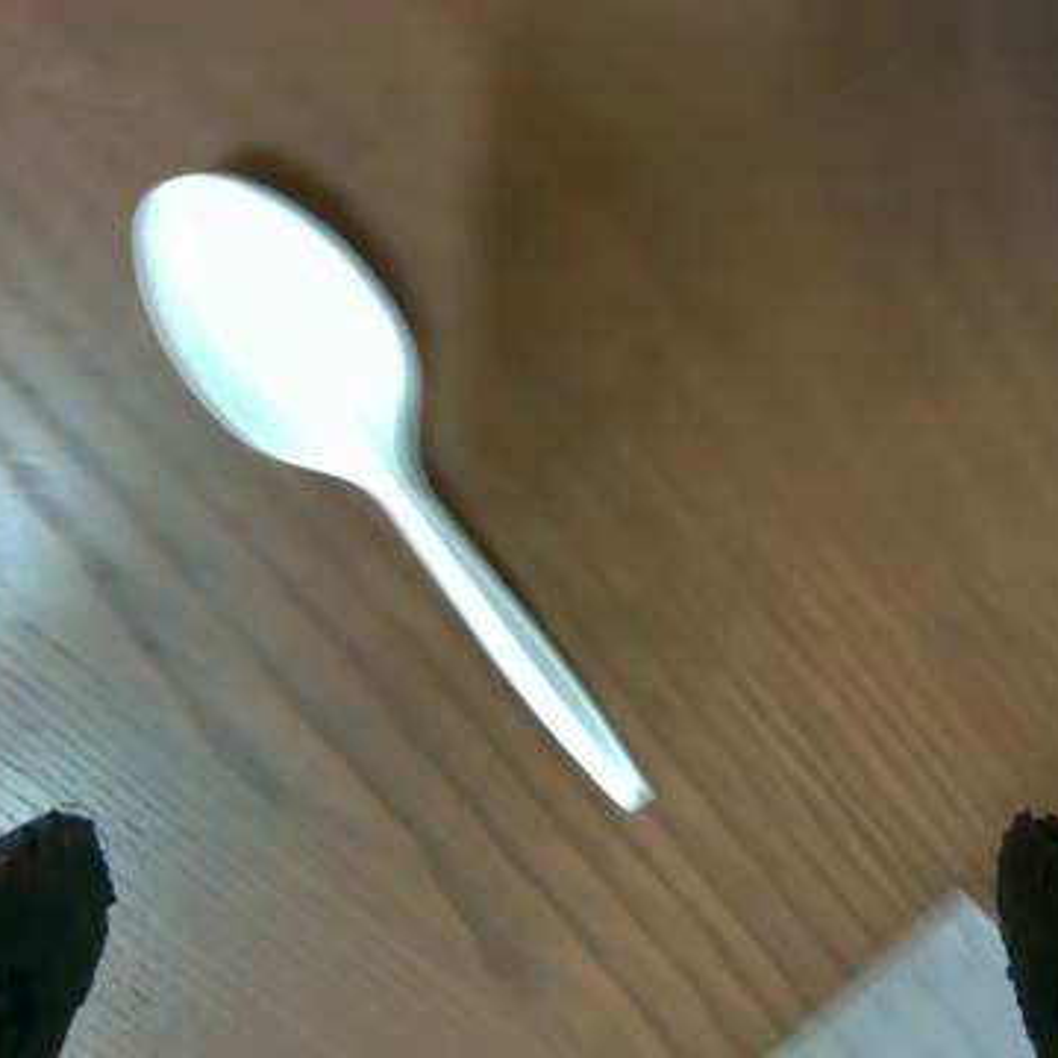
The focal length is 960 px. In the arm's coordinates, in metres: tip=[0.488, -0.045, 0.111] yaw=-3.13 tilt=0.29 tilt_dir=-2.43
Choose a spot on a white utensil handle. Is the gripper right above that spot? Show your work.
White utensil handle: pixel (518, 648)
Going straight down, the gripper lands at: (415, 539)
Error right in the image ~ 0.023 m
Error up in the image ~ -0.026 m
Image right, in the arm's axes = (cos(yaw), sin(yaw)) = (cos(-3.13), sin(-3.13)) = (-1.000, -0.012)
Image up, in the arm's axes = (-sin(yaw), cos(yaw)) = (0.012, -1.000)
Move = error right * image right + error up * image up = 0.023 * (-1.000, -0.012) + (-0.026) * (0.012, -1.000) = (-0.023, 0.026) m
Target = tip + move = (0.488, -0.045) + (-0.023, 0.026) = (0.465, -0.019) m
Distance to move = sqrt((-0.023)**2 + 0.026**2) = 0.035 m
Lined up (within 0.02 m)? 0.035 >= 0.02, so no
